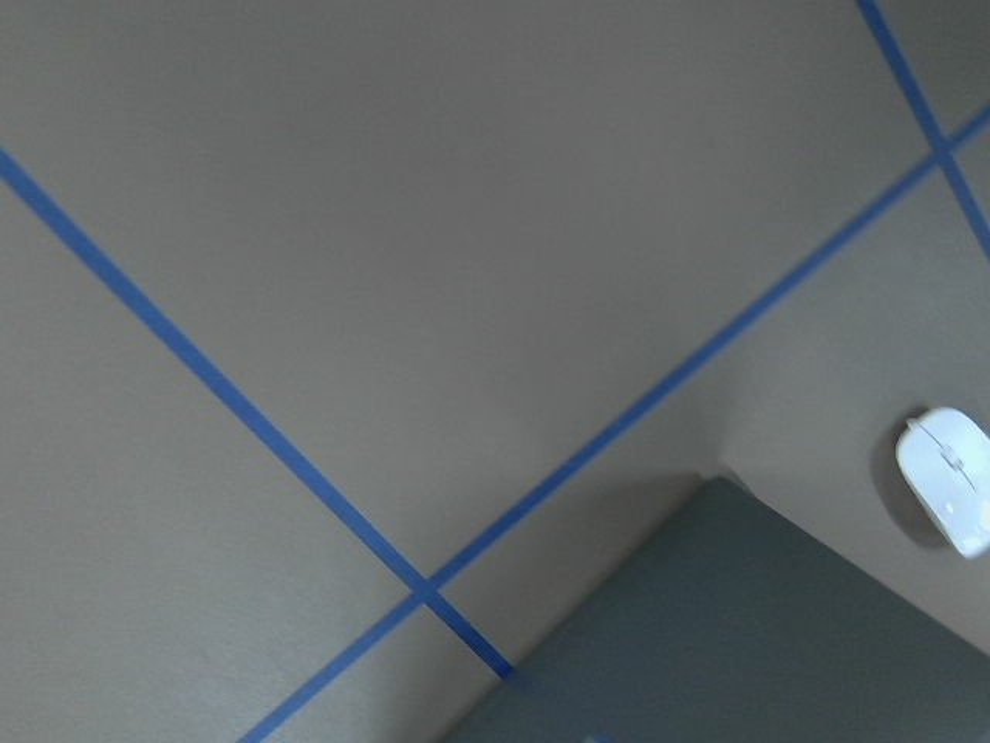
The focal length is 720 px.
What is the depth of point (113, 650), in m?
0.386
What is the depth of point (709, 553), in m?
0.397
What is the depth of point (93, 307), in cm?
34.7
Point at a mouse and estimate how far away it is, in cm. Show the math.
Location: (944, 449)
Edge pixels: (942, 407), (942, 533)
Span in pixels = 533 - 407 = 126 px
Real span ≈ 8.2 cm
Depth = focal length × real span / span in pixels = 720 × 8.2 / 126 = 46.9 cm
